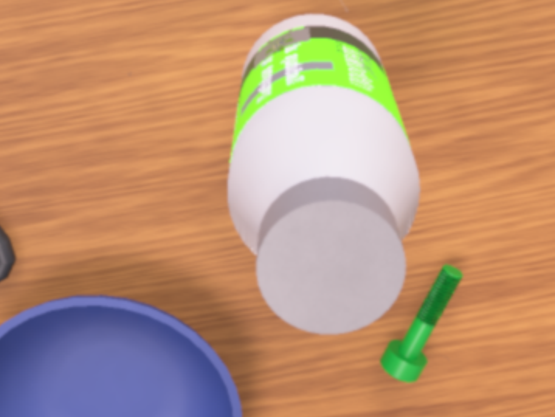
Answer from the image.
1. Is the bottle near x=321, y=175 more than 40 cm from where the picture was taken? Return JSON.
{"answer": false}
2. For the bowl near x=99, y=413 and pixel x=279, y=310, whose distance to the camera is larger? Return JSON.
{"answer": "bowl near x=99, y=413"}
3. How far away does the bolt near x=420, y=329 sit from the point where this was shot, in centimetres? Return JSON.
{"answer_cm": 34}
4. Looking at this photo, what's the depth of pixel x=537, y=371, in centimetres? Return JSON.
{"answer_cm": 36}
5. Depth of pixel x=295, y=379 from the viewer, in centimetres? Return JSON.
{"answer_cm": 36}
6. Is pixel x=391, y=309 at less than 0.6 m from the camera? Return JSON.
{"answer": true}
